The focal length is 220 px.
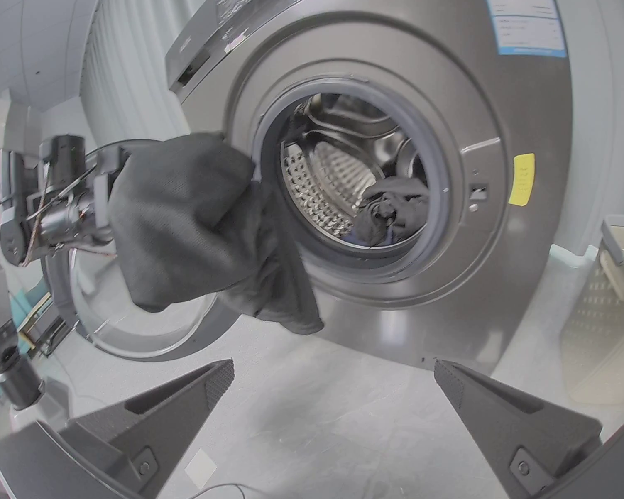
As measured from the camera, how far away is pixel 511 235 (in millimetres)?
191

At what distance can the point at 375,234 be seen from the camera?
431 millimetres

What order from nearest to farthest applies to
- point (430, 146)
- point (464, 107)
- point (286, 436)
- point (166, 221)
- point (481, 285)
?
1. point (166, 221)
2. point (464, 107)
3. point (430, 146)
4. point (481, 285)
5. point (286, 436)

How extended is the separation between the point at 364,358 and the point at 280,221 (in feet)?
1.693

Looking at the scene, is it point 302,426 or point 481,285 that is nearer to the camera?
point 481,285

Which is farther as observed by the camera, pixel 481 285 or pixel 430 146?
pixel 481 285

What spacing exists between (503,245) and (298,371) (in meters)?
0.609

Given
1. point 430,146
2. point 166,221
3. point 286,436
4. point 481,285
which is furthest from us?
point 286,436

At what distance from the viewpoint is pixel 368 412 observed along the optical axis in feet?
1.412

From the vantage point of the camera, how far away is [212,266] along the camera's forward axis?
0.143 m

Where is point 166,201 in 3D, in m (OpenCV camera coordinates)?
(-0.096, -0.032, 0.126)

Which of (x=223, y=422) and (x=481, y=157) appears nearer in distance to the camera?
(x=481, y=157)

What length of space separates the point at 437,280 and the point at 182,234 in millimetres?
329

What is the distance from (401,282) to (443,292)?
0.234ft

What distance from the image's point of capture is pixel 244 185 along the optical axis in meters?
0.168

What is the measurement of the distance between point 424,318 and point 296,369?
433 mm

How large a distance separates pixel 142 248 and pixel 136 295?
32mm

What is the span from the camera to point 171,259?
12.8 centimetres

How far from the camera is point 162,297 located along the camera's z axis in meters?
0.126

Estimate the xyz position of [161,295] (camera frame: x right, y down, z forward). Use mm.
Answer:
(-100, 30, 125)

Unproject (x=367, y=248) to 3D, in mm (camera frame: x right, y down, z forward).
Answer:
(115, -3, 439)

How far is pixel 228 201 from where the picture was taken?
15.6 centimetres

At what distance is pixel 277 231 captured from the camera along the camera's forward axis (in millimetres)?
213
